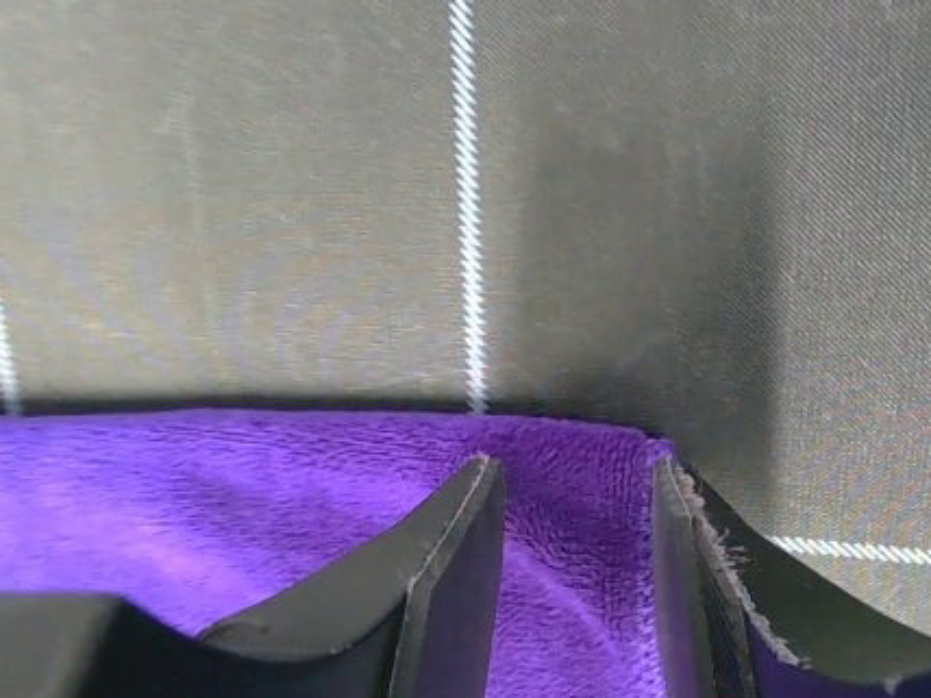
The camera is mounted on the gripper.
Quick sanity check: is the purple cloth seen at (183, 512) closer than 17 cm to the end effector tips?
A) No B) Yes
B
